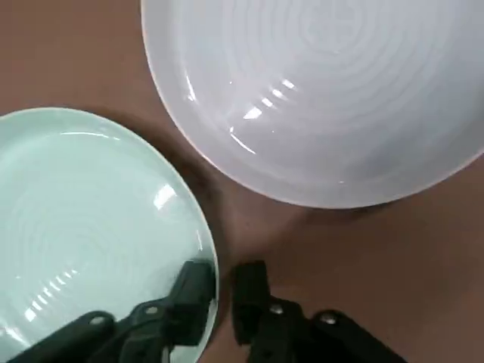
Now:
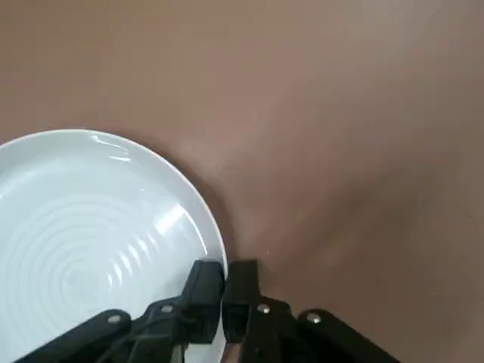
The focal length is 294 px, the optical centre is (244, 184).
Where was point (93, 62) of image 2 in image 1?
out of view
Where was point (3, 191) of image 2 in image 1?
out of view
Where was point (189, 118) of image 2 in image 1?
out of view
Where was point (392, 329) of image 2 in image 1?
out of view
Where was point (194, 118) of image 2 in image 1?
out of view
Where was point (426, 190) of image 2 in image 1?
out of view
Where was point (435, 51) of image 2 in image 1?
out of view
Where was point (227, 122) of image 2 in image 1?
out of view
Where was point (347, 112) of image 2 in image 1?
out of view
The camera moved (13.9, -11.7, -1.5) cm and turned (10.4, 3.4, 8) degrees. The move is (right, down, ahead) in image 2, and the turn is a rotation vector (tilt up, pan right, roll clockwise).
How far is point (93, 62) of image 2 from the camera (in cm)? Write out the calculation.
Same point in image 1: out of view, so can't triangulate
Depth ≈ 18.4 cm
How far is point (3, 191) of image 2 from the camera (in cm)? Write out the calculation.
Same point in image 1: out of view, so can't triangulate
Depth ≈ 17.2 cm
